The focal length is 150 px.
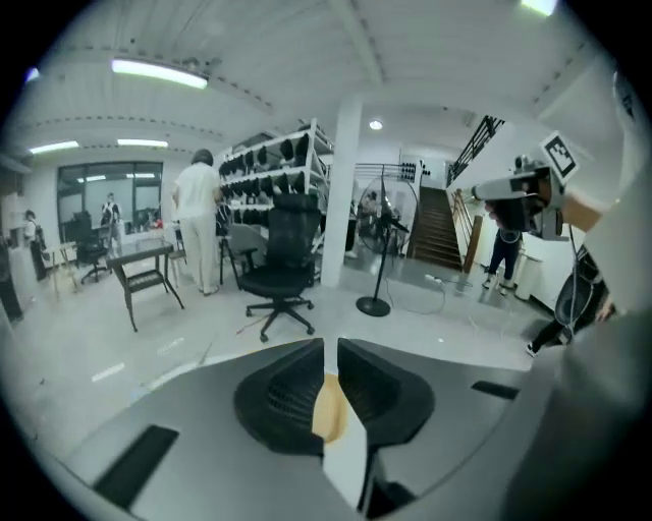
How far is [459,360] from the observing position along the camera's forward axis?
0.99 m

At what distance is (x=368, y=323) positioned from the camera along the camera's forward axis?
60.75 inches

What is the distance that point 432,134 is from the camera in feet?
15.44

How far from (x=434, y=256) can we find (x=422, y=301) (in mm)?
2220

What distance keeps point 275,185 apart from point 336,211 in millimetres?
879

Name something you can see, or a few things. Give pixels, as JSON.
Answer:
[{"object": "tan container", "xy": [329, 408]}]

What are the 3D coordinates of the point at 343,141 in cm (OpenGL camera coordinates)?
(19.5, 162.3, -177.9)

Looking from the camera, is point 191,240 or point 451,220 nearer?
point 191,240

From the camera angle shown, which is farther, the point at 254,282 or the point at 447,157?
the point at 447,157

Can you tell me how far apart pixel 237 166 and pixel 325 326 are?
2.71 meters

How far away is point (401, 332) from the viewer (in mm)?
1416

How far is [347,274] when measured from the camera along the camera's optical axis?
2307mm

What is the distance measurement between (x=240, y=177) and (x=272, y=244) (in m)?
1.63

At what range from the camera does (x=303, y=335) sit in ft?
4.21

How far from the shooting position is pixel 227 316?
134.5 centimetres

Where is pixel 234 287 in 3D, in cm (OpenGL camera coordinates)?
(-130.6, -36.1, -192.6)

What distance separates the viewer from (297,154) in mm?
1516

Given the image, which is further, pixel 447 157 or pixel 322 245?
pixel 447 157
